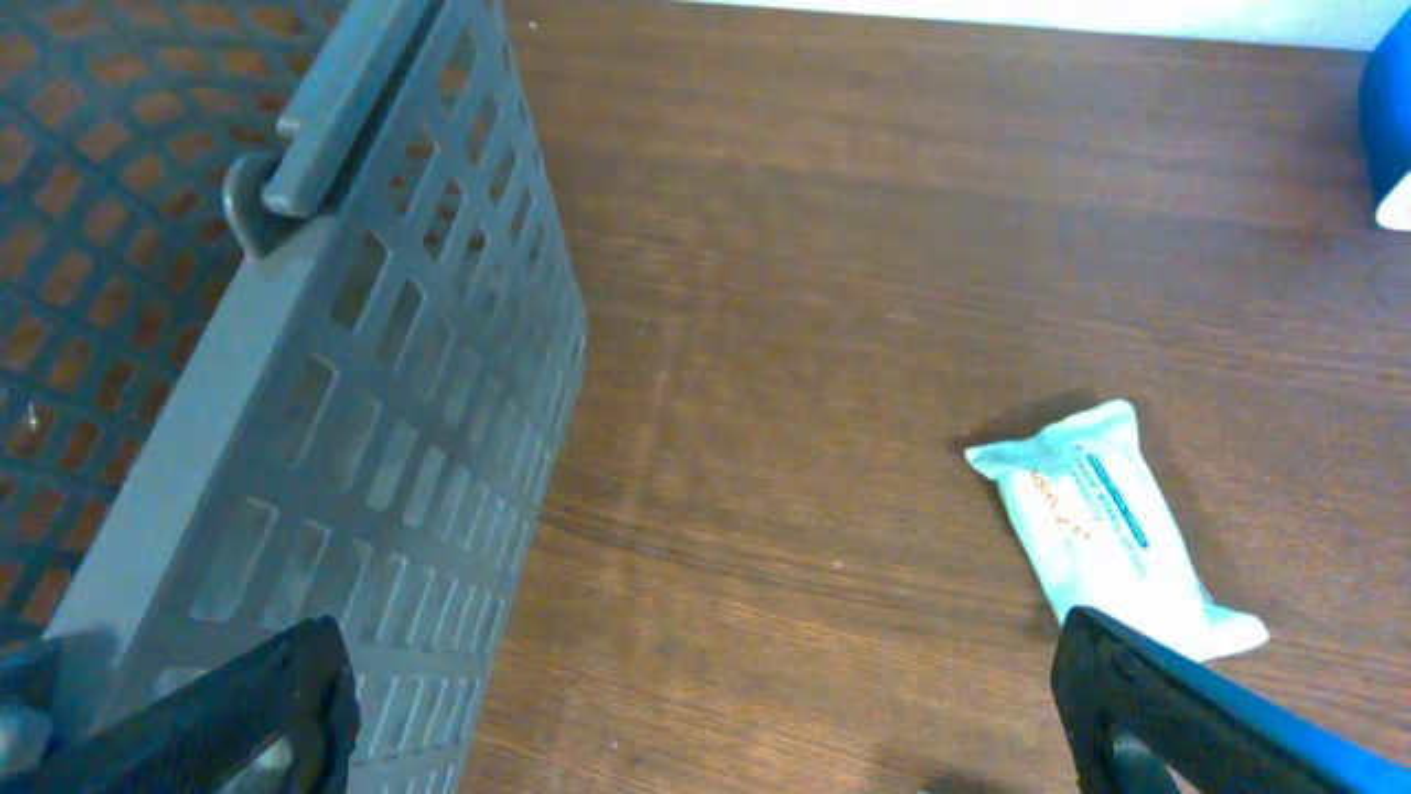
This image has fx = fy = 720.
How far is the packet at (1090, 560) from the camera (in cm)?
32.6
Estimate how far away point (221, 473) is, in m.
0.130
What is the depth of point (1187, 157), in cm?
44.5
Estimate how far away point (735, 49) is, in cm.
53.3
